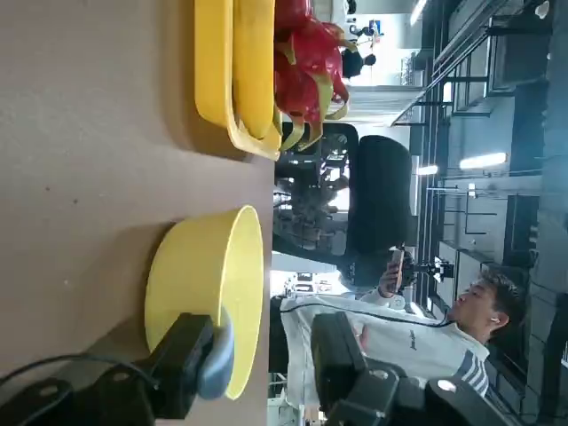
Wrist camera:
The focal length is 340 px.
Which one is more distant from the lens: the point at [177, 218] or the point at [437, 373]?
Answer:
point at [437, 373]
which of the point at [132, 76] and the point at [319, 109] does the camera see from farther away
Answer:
point at [319, 109]
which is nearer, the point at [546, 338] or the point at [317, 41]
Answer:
point at [317, 41]
